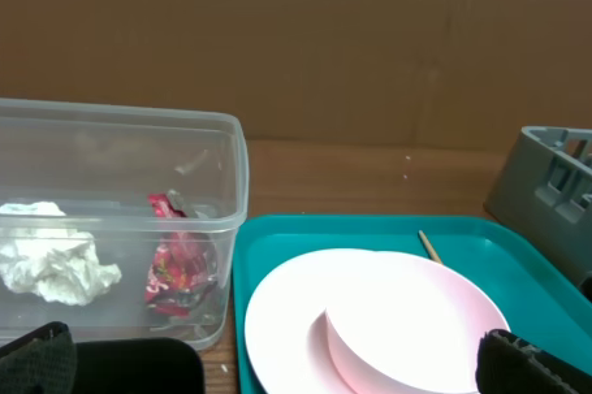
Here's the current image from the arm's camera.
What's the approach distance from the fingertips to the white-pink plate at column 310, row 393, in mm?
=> 109 millimetres.
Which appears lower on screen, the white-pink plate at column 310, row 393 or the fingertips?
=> The white-pink plate at column 310, row 393 is lower in the shot.
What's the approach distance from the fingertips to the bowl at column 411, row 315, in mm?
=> 176 millimetres.
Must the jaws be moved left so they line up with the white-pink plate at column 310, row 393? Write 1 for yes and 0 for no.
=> 0
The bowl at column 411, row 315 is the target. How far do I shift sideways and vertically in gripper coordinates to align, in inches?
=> Move the gripper 4.0 inches to the right and 5.8 inches down.
